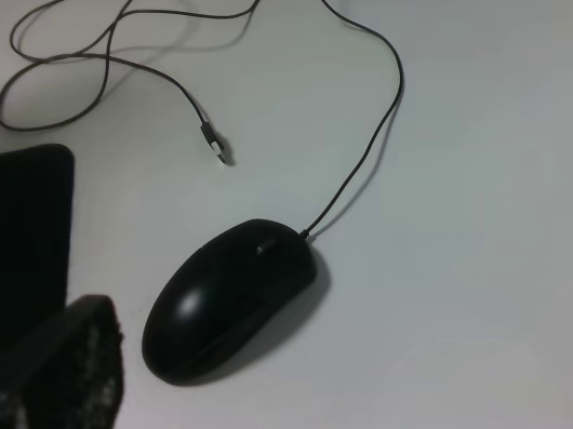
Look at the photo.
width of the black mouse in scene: 0.059 m
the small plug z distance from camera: 0.472 m
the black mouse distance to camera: 0.368 m
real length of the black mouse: 0.111 m
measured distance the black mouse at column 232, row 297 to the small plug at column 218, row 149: 0.138 m
